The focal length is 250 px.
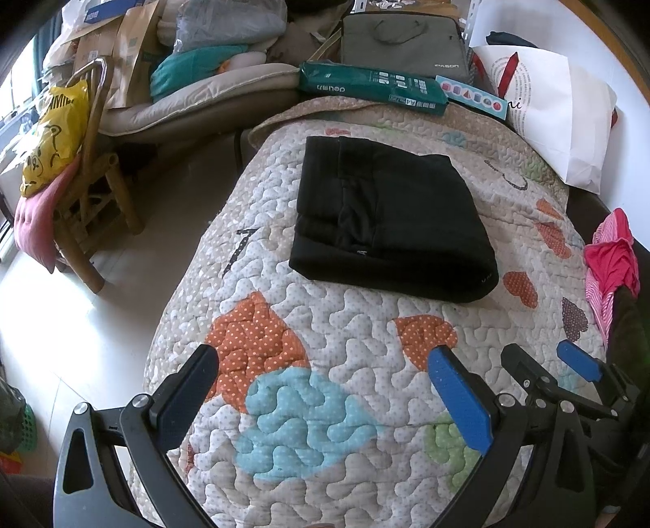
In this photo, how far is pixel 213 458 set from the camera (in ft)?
0.408

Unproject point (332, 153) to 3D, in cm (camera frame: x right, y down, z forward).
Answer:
(0.9, -12.1, 23.1)

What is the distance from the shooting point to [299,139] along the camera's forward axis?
37.6 cm

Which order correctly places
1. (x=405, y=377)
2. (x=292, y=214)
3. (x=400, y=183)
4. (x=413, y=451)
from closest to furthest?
(x=413, y=451)
(x=405, y=377)
(x=400, y=183)
(x=292, y=214)

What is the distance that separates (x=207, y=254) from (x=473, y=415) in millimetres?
272

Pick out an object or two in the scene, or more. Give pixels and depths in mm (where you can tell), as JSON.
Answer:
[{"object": "green box", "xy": [369, 85], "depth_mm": 409}, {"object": "wooden chair", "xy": [81, 195]}, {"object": "white paper bag", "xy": [560, 109]}, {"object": "grey bag", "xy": [401, 36]}, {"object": "quilted bed cover", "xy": [325, 325], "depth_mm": 192}]

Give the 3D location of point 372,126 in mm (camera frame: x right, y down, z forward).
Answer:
(102, -306, 452)

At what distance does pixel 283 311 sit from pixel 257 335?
29 mm

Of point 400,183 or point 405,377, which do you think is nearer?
point 405,377

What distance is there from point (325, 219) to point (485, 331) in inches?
7.45

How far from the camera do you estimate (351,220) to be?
194mm

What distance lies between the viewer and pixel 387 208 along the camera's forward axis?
0.696 ft

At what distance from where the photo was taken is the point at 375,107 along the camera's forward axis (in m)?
0.454

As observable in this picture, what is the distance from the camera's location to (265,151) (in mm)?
374

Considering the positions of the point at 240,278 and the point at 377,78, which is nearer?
the point at 240,278

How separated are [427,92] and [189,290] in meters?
0.588

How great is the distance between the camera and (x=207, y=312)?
0.203 metres

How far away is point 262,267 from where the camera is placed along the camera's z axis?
22.3 cm
